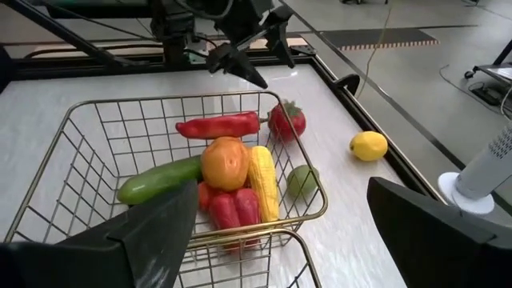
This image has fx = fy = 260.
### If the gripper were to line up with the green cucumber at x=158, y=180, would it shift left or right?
left

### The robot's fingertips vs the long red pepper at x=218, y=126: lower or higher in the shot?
lower

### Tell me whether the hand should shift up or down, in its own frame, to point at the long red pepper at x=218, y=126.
down

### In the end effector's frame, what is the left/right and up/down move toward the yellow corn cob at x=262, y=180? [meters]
left 0.01 meters / down 0.11 meters

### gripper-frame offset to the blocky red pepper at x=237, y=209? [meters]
left 0.04 meters / down 0.13 meters / forward 0.17 meters

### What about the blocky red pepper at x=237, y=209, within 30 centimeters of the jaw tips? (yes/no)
yes

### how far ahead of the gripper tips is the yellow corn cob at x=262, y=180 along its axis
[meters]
roughly 0.22 meters

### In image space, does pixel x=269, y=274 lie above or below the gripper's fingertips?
below

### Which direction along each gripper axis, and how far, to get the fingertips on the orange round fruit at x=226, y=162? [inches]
left 2 inches / down 3 inches / forward 8 inches

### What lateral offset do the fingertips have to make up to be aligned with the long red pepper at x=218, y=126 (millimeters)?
left 70 millimeters

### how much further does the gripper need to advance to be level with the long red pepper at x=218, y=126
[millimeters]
roughly 259 millimeters

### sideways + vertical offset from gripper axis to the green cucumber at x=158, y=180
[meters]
left 0.15 meters / down 0.11 meters

